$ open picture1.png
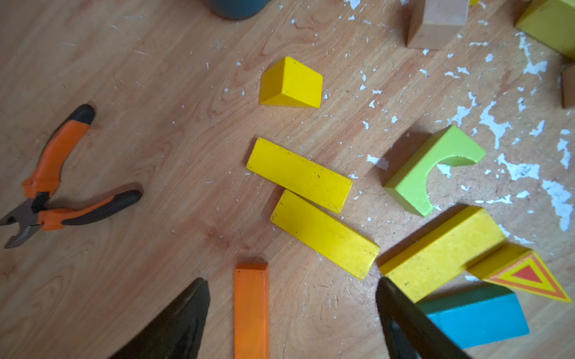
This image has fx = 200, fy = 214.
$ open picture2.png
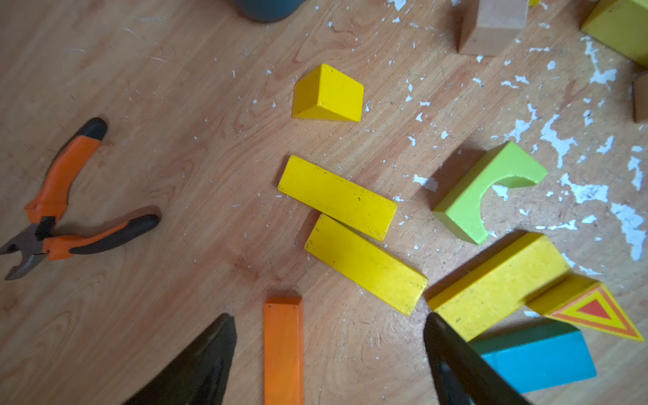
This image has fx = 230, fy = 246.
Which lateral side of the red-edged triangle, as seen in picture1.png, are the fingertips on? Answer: left
